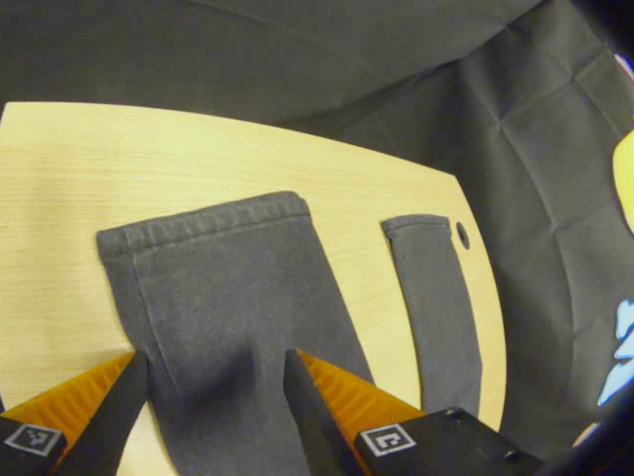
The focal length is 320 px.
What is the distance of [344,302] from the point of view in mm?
272

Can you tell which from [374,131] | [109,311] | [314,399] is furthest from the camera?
[374,131]

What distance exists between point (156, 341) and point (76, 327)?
50mm

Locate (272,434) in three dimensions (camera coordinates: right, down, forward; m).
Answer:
(-0.016, 0.153, 0.173)

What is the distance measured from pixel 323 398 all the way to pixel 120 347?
12.4cm

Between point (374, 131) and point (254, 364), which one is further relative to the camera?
point (374, 131)

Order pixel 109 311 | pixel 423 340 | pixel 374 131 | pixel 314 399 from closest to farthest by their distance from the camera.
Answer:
pixel 314 399, pixel 109 311, pixel 423 340, pixel 374 131

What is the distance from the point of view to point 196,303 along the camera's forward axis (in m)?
0.18

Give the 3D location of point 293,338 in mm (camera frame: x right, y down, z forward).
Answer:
(-13, 83, 216)

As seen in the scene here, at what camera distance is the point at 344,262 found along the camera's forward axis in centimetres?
30.2

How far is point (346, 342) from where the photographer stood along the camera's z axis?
25.6 cm

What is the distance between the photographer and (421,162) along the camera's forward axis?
118.9cm

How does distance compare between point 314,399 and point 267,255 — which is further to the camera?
point 267,255

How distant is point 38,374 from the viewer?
0.340 ft

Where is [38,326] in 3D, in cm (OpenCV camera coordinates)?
(-15.1, 6.2, 11.5)

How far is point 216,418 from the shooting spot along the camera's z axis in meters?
0.16

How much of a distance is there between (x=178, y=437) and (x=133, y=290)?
0.11 meters

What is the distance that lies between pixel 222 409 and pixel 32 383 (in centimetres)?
11.8

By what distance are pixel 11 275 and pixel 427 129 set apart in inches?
53.47

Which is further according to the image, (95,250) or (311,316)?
(311,316)

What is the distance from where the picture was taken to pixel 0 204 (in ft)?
0.39

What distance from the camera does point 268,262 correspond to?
230mm

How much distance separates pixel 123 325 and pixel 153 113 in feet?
0.69
